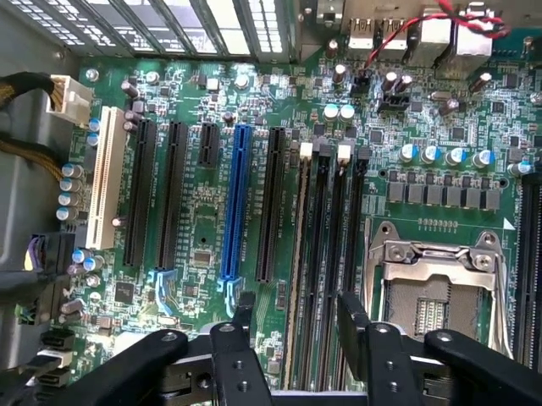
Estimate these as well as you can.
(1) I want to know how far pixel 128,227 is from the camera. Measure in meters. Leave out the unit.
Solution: 0.199
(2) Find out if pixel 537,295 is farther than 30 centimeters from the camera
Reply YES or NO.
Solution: NO
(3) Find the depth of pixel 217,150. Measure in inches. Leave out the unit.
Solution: 7.9
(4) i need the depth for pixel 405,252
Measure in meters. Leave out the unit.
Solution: 0.184
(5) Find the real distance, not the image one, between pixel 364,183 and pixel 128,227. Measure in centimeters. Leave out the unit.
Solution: 14.2
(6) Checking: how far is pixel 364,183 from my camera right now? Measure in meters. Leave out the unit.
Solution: 0.194
